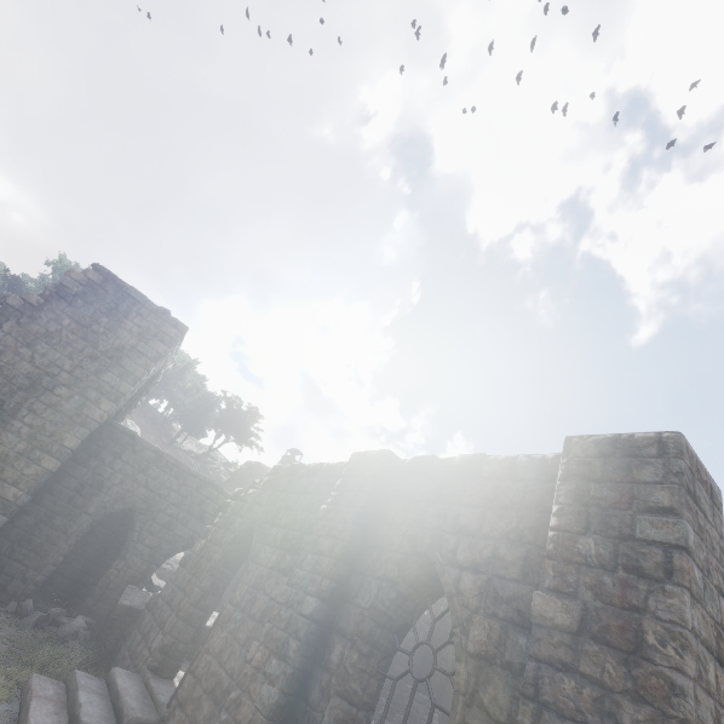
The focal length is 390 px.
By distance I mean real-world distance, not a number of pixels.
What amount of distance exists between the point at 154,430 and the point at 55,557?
51389 mm

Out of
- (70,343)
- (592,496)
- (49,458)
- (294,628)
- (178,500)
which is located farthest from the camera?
(178,500)

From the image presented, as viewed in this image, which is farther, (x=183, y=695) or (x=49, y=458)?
(x=49, y=458)

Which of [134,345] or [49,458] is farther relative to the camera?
[134,345]

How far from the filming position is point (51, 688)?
8.22 m

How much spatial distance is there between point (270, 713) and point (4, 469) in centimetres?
1243

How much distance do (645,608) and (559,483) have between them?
5.12 ft

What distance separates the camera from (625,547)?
12.7ft

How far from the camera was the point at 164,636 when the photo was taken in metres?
10.1

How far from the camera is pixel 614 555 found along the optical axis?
12.8ft

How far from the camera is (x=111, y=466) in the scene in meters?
14.9

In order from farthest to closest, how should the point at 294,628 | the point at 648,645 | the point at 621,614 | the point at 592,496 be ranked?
the point at 294,628
the point at 592,496
the point at 621,614
the point at 648,645

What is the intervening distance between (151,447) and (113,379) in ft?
10.2

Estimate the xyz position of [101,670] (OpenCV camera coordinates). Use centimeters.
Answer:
(-727, 862, 1069)

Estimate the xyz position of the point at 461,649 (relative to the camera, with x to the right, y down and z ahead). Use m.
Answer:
(1.23, 3.53, 4.64)

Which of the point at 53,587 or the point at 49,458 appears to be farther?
the point at 53,587

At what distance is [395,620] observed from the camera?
5.87 m

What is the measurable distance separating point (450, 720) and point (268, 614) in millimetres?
4692

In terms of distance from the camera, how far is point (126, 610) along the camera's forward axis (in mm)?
12044

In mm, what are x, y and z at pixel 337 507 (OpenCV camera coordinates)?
(-507, 3039, 7951)

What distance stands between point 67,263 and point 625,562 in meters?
67.1

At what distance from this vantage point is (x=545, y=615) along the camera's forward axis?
394 cm

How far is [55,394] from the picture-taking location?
45.3ft
